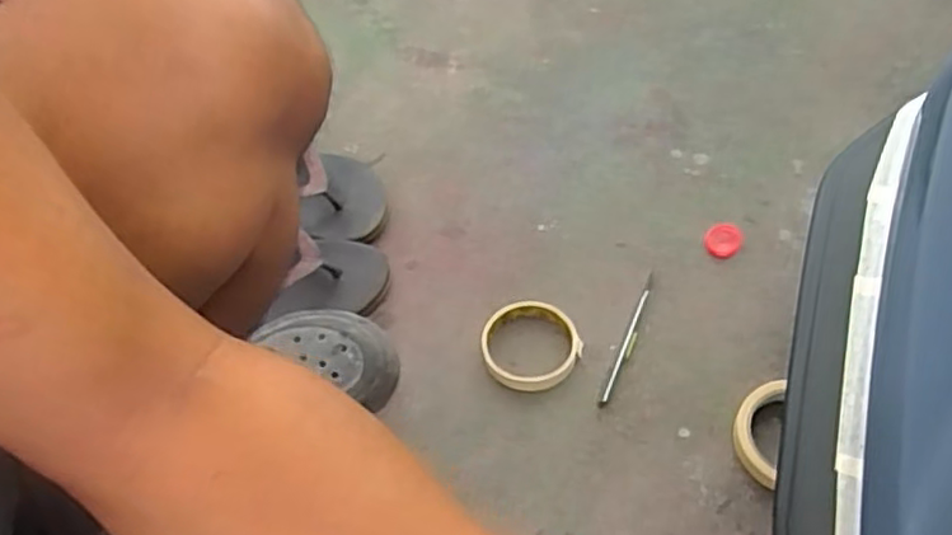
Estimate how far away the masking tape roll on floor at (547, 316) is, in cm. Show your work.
Opposite edges: (478, 345), (583, 345)
Real size across the view ~ 9.3 cm
Apparent size = 583 - 478 = 105 px
Focal length ~ 770 px
Depth = focal length * real size / apparent size = 770 * 9.3 / 105 = 68.2 cm
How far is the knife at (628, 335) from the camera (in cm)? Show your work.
Opposite edges: (654, 277), (601, 408)
Real size across the view ~ 12.8 cm
Apparent size = sqrt((654 - 601)**2 + (408 - 277)**2) = 141 px
Depth = focal length * real size / apparent size = 770 * 12.8 / 141 = 69.9 cm
